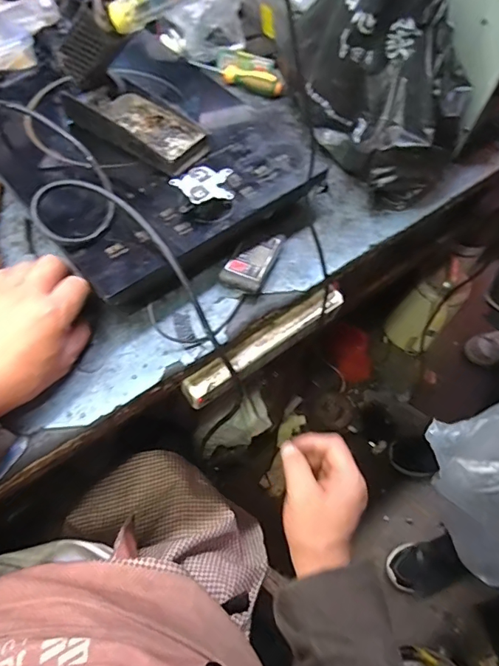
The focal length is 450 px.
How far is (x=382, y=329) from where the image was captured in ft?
4.65

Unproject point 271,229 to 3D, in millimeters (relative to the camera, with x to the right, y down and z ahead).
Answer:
(26, -123, 528)

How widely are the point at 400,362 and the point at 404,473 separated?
1.103 feet

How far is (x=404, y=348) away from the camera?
1353mm

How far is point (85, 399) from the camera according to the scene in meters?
0.41

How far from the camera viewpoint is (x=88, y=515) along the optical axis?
63.7 cm

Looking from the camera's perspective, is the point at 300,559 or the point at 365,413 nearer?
the point at 300,559

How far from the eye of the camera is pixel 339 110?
577mm

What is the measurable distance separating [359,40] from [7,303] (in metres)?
0.47

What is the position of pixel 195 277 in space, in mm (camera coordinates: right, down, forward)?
(-61, -61, 498)

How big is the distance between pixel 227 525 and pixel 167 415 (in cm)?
45.0

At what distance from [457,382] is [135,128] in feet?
4.20

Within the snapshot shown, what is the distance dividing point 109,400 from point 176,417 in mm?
609

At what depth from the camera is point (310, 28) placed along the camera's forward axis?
576 mm

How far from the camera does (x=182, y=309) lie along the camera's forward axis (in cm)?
47.0

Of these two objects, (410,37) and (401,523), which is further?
(401,523)

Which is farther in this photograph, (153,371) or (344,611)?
(153,371)

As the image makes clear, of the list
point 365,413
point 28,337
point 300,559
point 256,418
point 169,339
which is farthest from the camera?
point 365,413

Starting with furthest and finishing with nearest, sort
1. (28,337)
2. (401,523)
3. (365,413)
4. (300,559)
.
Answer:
(365,413)
(401,523)
(300,559)
(28,337)

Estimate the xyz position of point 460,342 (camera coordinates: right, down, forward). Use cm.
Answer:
(68.1, 3.0, 144.2)

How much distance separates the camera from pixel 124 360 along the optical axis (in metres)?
0.43

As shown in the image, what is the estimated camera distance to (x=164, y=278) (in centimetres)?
44.6

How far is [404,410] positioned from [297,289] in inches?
35.08
